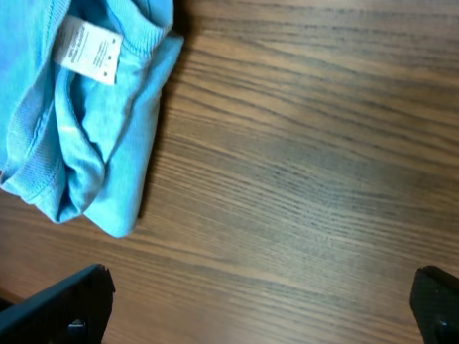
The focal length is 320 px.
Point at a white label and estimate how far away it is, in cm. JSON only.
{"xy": [87, 47], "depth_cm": 17.0}
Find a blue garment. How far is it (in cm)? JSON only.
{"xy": [58, 127], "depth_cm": 19.1}
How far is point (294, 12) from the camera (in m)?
0.167
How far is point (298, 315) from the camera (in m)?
0.252
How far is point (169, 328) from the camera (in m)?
0.318
